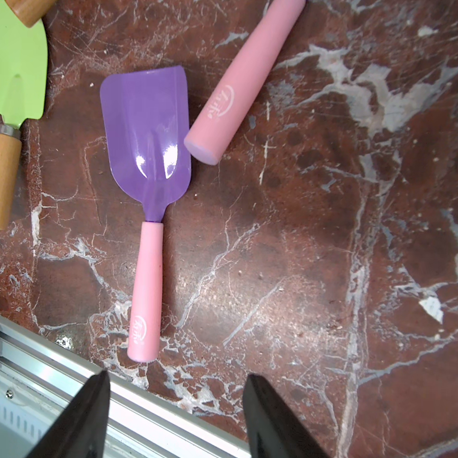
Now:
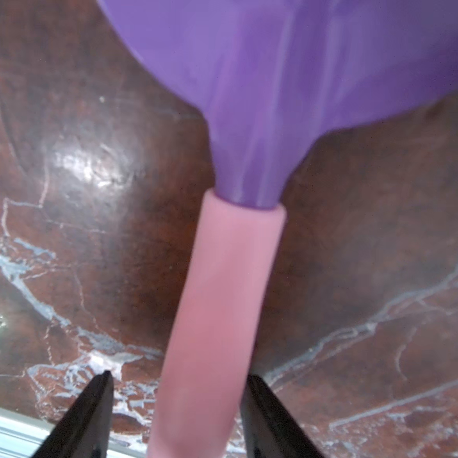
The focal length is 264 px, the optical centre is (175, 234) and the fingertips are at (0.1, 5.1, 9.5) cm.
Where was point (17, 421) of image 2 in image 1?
[78, 364]
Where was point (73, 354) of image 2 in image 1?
[108, 304]
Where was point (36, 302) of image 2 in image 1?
[97, 275]
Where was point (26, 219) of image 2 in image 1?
[99, 240]
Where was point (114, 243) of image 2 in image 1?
[124, 246]
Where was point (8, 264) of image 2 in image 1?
[91, 258]
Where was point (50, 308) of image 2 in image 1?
[102, 278]
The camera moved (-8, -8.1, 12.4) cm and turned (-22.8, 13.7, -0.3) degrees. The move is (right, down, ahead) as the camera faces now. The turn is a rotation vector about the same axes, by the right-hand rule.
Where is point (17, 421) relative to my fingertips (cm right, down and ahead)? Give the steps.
Same point in image 1: (78, 364)
Lens distortion: small
Without the rotation = (78, 364) rotated by (22.8, -13.7, 0.3) degrees = (13, 256)
Disparity in y = 256 - 421 = -165 px
Pixels from centre = 256 - 234 = 22 px
Depth = (focal length × move down - pixels from centre × move ahead) / disparity = (264 × (-8.1) - 22 × 12.4) / (-165) = (-2138.4 - 272.8) / (-165) = -2411.2 / (-165) = 14.6 cm
Right of the camera ≈ -8.7 cm
Down from the camera ≈ 9.7 cm
Offset = (right, down, depth) - fingertips = (-8.7, 9.7, 14.6) - (0.1, 5.1, 9.5) = (-8.8, 4.6, 5.1) cm
Would closing now pinch that exact spot? no
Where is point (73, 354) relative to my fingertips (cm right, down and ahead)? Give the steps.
Same point in image 1: (108, 304)
Lens distortion: small
Without the rotation = (108, 304) rotated by (22.8, -13.7, 0.3) degrees = (37, 198)
Disparity in y = 198 - 354 = -156 px
Pixels from centre = 198 - 234 = -36 px
Depth = (focal length × move down - pixels from centre × move ahead) / disparity = (264 × (-8.1) - (-36) × 12.4) / (-156) = (-2138.4 - (-446.4)) / (-156) = -1692 / (-156) = 10.8 cm
Right of the camera ≈ -4.2 cm
Down from the camera ≈ 4.6 cm
Offset = (right, down, depth) - fingertips = (-4.2, 4.6, 10.8) - (0.1, 5.1, 9.5) = (-4.3, -0.5, 1.3) cm
Would closing now pinch that exact spot? maybe
